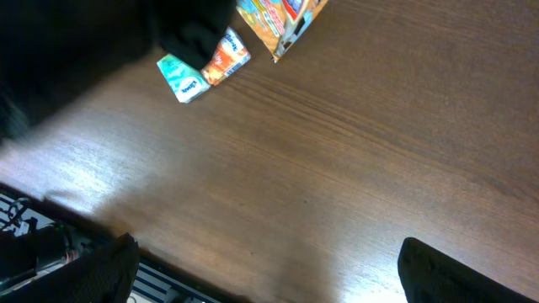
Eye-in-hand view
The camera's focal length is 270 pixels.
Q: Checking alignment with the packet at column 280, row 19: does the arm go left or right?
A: Confirmed: right.
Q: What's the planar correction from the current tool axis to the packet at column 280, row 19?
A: You'd move 1.6 centimeters right and 8.0 centimeters up.
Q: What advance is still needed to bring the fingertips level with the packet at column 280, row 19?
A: 35.3 centimeters more.
